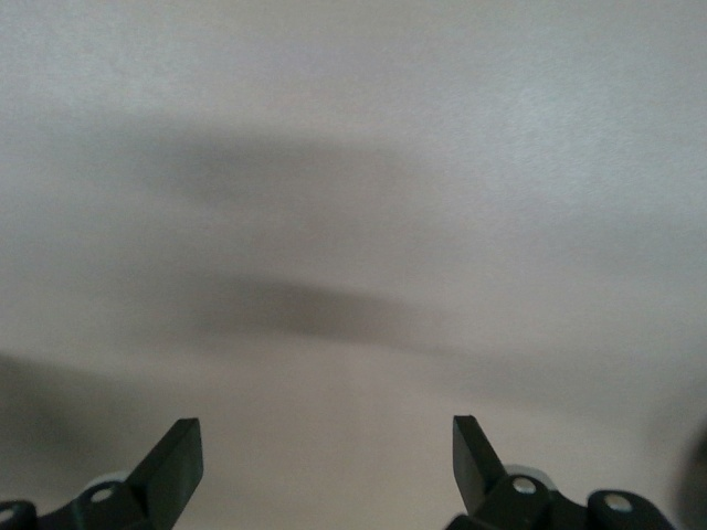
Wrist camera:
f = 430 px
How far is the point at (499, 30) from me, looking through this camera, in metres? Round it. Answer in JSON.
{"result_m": 0.21}
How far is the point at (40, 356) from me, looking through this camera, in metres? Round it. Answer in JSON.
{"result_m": 0.28}
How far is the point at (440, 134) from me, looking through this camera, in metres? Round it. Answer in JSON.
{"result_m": 0.23}
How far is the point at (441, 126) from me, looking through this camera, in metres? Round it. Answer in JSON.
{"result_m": 0.23}
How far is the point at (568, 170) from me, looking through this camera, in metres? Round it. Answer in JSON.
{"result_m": 0.23}
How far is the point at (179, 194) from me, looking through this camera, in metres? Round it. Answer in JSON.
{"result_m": 0.25}
